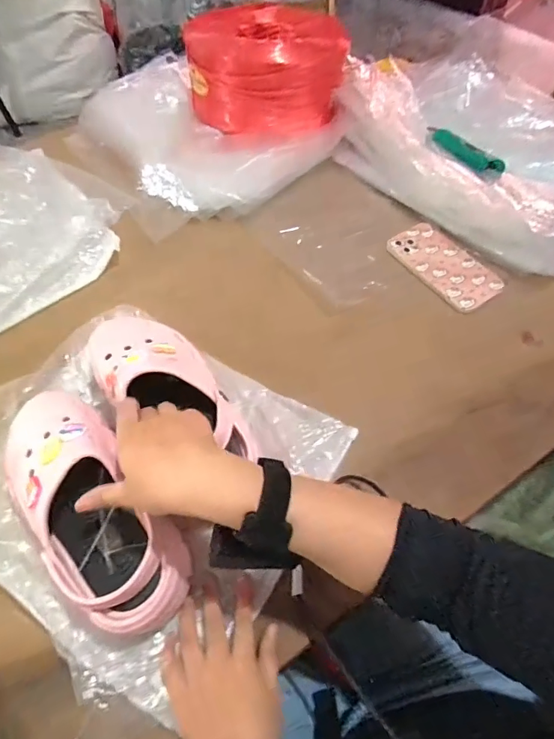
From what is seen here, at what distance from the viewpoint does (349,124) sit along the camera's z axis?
724 millimetres

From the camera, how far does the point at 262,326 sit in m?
0.714

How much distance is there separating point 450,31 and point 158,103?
75.14 inches

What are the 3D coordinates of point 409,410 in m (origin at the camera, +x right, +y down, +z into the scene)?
(0.173, 0.054, 0.590)

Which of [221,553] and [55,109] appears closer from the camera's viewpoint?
[221,553]

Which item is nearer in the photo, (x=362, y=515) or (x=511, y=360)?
(x=362, y=515)

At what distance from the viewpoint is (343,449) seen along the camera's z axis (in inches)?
19.96

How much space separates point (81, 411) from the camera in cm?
47.0

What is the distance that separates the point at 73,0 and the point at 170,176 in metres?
1.556

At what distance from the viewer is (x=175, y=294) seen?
0.715 meters

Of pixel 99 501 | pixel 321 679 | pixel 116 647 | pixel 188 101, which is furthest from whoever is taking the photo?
pixel 188 101

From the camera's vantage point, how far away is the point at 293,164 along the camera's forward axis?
0.710 meters

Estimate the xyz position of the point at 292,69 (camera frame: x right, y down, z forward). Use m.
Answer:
(0.026, -0.491, 0.740)

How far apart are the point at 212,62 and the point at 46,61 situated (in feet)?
4.440

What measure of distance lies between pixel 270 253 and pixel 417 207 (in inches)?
9.03

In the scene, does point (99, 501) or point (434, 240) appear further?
point (434, 240)

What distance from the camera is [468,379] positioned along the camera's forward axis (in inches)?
19.73

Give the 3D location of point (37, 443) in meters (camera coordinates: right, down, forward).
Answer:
(-0.236, 0.073, 0.446)

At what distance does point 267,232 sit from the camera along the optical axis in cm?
68.7

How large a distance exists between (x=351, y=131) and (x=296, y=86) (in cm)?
12.9

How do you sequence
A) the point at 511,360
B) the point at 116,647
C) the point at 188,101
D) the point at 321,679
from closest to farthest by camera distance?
1. the point at 116,647
2. the point at 321,679
3. the point at 511,360
4. the point at 188,101

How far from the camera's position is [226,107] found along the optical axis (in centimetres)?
79.1

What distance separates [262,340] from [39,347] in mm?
323
